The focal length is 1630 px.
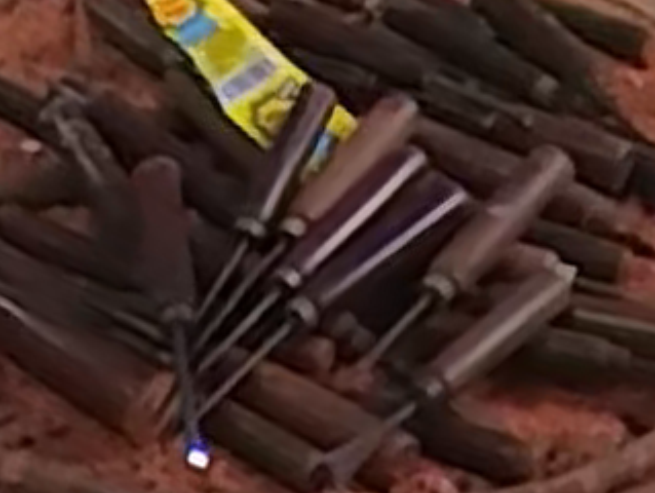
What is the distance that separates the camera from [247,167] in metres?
0.830

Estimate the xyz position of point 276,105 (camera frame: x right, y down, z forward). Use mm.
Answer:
(-27, -73, 846)

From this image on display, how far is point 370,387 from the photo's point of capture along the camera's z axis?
0.724 meters

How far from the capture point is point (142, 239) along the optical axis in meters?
0.790

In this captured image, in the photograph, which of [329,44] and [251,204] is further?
[329,44]

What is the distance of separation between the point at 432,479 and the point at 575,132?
0.260 metres

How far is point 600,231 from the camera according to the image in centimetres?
83.2

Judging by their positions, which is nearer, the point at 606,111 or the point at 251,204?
the point at 251,204

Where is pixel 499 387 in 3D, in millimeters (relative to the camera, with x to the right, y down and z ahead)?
(77, 63, 748)

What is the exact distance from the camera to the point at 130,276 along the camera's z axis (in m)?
0.786

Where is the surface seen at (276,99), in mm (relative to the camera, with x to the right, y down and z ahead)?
(-27, -77, 848)

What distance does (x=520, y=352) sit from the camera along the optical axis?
0.752 m

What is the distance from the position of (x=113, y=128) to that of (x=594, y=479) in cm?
32.1

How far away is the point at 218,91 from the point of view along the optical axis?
33.44 inches

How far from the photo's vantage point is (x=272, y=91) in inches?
33.47

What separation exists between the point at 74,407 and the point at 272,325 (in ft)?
0.316

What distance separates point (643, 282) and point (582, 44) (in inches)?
7.58

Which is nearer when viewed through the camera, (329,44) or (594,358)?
(594,358)

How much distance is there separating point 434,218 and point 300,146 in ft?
0.290

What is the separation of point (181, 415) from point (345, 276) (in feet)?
0.385

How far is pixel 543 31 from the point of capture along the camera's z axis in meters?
0.962
